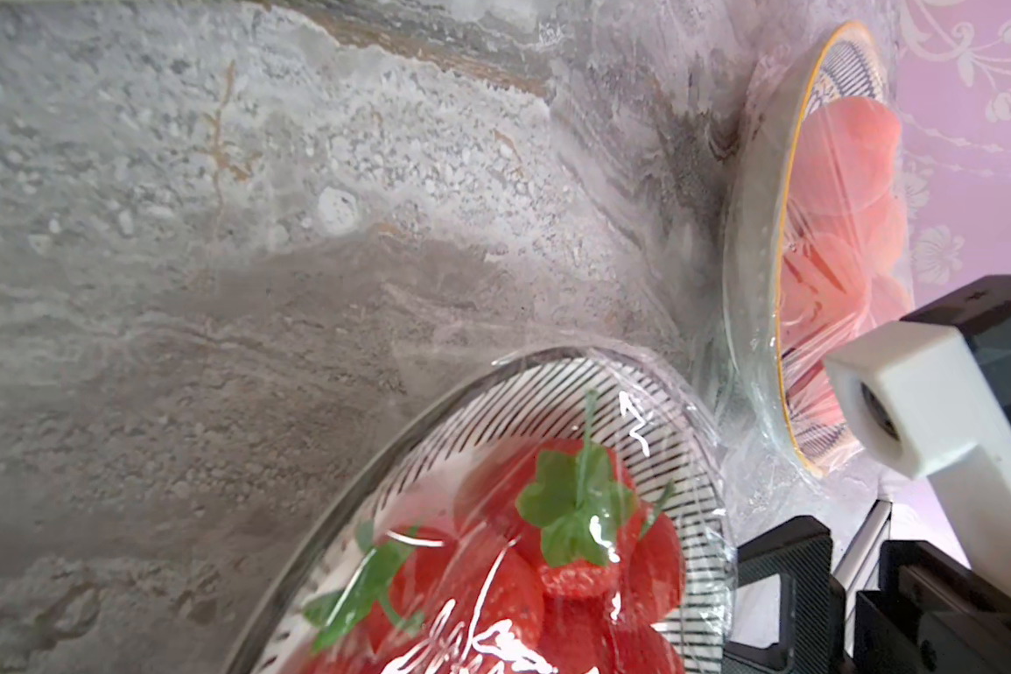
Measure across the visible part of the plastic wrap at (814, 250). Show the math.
True size ≈ 18.9 cm
Edge pixels: (803, 58), (828, 472)
Apparent size = √((828 - 803)² + (472 - 58)²) = 415 px
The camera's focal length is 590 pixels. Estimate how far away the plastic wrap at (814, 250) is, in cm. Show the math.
Distance from the camera = focal length × true size / apparent size = 590 × 18.9 / 415 = 26.9 cm
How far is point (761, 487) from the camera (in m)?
0.354
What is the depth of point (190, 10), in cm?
11.0
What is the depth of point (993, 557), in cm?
15.8
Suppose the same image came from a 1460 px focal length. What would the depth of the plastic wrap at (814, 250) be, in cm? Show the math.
Distance from the camera = focal length × true size / apparent size = 1460 × 18.9 / 415 = 66.5 cm
